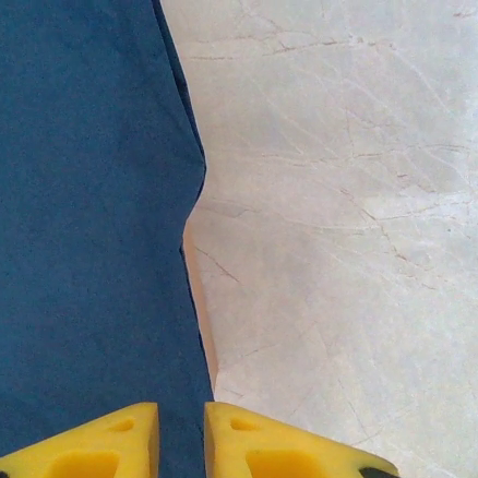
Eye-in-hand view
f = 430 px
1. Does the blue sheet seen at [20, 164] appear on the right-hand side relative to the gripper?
No
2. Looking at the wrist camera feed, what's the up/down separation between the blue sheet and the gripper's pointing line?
Up by 4.0 centimeters
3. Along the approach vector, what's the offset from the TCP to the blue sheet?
7.4 centimeters
